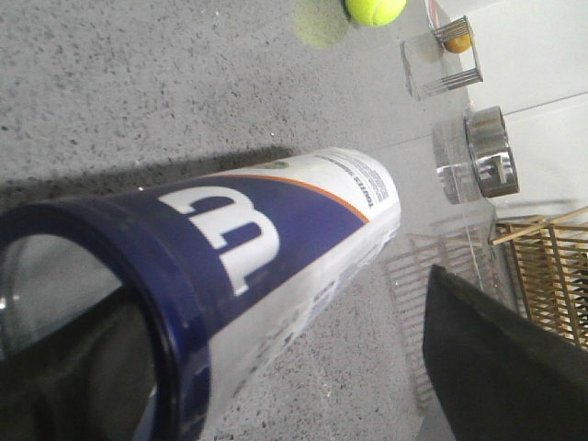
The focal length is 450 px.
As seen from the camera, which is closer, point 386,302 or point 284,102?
point 284,102

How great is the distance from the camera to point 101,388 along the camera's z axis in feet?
0.273

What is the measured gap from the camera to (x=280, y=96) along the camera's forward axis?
0.320 meters

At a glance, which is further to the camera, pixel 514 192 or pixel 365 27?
pixel 514 192

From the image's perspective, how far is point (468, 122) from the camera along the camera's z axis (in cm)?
115.9

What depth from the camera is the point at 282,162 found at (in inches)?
7.58

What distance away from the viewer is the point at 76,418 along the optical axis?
75mm

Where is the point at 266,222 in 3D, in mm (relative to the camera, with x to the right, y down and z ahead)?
(-9, 7, 137)

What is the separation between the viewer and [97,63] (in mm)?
186

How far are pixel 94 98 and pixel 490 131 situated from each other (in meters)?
1.107

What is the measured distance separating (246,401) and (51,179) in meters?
0.140

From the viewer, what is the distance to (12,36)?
6.14 inches

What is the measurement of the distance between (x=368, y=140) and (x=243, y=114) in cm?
22.8

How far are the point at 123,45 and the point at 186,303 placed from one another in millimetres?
146

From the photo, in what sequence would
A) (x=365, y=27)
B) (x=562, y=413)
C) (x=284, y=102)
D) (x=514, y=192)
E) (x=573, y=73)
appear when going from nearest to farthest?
(x=562, y=413) < (x=284, y=102) < (x=365, y=27) < (x=514, y=192) < (x=573, y=73)

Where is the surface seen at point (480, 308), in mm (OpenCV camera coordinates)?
(33, 19, 80)

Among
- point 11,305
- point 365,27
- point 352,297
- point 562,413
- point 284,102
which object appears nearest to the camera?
point 562,413

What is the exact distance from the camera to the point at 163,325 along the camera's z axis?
0.308ft

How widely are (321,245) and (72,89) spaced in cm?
11.2

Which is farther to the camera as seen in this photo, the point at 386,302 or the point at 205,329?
the point at 386,302

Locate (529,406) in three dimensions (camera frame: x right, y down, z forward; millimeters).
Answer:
(34, 30, 66)

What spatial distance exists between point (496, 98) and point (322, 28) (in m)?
1.082

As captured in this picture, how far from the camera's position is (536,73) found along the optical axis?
4.177 ft
